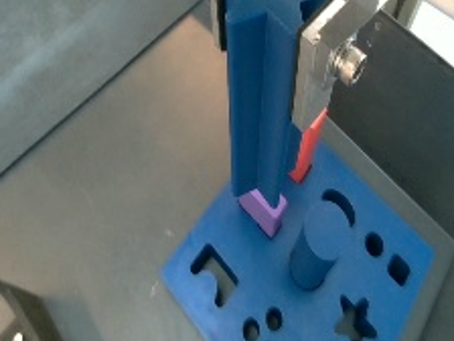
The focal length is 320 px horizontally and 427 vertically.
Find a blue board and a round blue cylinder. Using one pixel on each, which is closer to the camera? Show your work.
Blue board: pixel (268, 333), depth ≈ 33.3 cm
Round blue cylinder: pixel (319, 244), depth ≈ 27.1 cm
Compare the depths: 27.1 < 33.3
Answer: round blue cylinder
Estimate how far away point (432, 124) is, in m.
0.389
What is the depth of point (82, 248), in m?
0.411
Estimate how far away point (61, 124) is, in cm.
48.0
